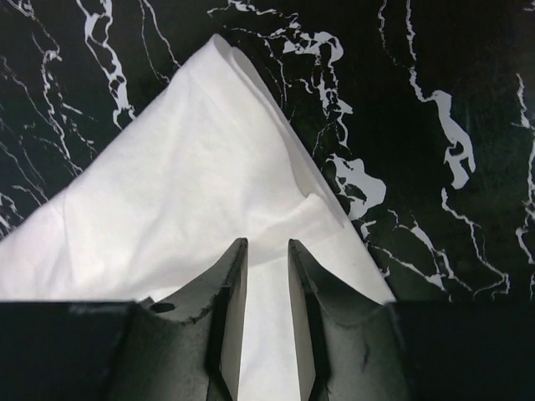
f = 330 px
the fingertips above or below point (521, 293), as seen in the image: above
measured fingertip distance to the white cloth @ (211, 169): 8.7 centimeters
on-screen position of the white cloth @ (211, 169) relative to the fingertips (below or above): above
